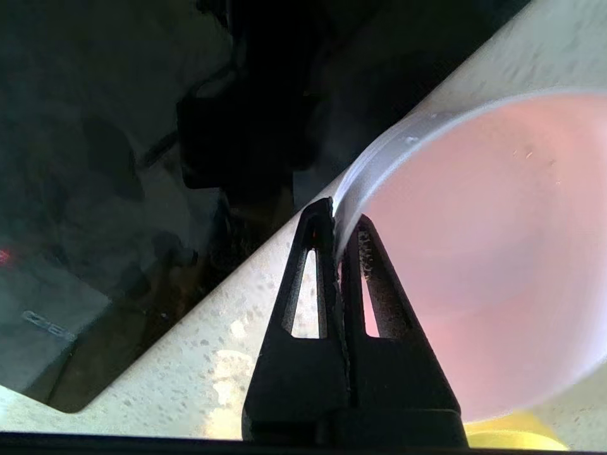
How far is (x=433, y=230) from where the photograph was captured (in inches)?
6.29

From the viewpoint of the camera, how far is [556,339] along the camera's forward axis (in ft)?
0.524

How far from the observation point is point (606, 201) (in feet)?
0.483

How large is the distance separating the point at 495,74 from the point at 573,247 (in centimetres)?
7.1

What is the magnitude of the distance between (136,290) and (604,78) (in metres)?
0.194

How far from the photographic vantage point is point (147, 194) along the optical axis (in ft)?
0.476

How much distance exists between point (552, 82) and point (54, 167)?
0.578 feet

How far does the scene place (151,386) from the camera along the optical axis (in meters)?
0.199

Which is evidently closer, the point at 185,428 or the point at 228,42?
the point at 228,42

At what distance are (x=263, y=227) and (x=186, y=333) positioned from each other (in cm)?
6.7

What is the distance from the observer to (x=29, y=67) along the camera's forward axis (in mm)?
120

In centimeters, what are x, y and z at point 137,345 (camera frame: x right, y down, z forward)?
(-7.3, 5.2, 17.8)

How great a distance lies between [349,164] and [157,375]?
0.447 feet

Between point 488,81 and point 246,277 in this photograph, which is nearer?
point 488,81

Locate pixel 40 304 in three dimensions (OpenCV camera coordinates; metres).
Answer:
(-0.106, 0.031, 0.160)

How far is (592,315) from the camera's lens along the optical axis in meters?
0.155

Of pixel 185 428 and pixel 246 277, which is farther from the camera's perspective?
pixel 185 428

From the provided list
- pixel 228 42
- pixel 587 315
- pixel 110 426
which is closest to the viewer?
pixel 228 42

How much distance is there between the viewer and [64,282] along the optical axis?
157 millimetres

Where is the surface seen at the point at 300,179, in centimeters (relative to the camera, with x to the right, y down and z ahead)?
(-0.1, -1.8, 15.1)

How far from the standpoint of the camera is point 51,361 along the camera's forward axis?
0.574 feet

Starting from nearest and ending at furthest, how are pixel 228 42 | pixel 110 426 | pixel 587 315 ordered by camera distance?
pixel 228 42 < pixel 587 315 < pixel 110 426
